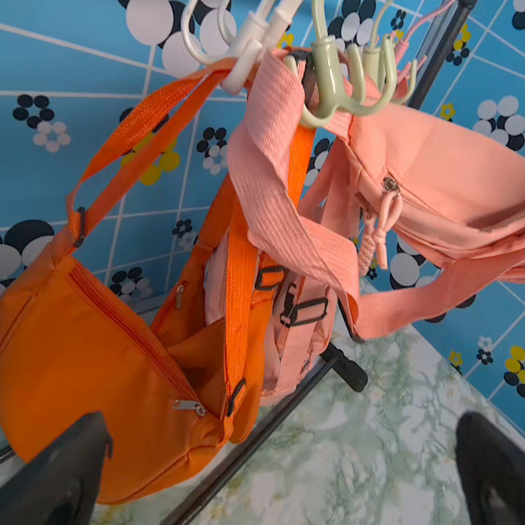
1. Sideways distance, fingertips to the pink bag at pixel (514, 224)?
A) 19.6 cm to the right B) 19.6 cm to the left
A
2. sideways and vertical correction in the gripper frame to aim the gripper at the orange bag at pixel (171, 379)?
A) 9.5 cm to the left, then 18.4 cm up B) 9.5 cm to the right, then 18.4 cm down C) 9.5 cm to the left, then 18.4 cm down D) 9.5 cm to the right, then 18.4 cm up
C
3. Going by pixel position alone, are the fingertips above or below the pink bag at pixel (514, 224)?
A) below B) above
A
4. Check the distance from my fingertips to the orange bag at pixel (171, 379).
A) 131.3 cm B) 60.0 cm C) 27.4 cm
C
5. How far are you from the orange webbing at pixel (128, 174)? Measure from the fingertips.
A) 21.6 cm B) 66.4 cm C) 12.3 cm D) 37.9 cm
A
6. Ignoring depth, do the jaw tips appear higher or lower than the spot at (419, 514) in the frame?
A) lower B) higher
B
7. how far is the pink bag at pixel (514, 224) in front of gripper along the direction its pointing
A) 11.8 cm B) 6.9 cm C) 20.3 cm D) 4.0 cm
C
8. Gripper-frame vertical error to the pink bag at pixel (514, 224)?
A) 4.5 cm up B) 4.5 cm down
B
